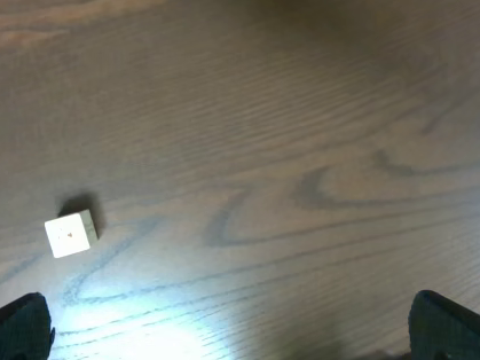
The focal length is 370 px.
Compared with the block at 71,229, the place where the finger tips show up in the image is lower.
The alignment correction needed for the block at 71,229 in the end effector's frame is 13 centimetres to the left and 9 centimetres down.
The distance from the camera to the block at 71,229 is 30 centimetres.
